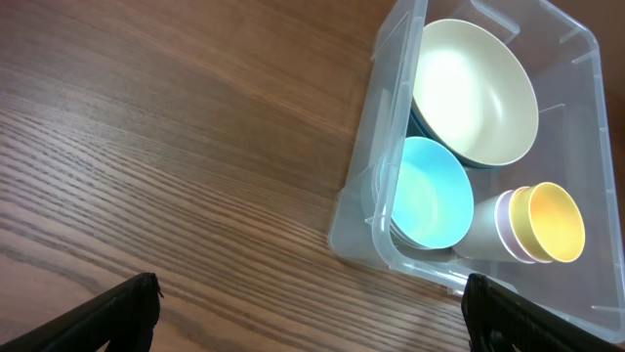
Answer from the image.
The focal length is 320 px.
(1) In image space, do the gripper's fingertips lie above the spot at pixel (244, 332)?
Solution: Yes
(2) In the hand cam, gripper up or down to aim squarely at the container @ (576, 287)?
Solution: Down
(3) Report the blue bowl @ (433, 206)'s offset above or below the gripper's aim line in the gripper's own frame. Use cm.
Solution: 12.2 cm down
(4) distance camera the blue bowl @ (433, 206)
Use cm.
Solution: 37.0 cm
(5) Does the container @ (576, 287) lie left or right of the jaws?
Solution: Right
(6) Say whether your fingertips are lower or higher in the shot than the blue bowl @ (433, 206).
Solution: Lower
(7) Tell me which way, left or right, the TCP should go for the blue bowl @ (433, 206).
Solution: Right
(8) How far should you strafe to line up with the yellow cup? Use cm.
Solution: 23.4 cm to the right
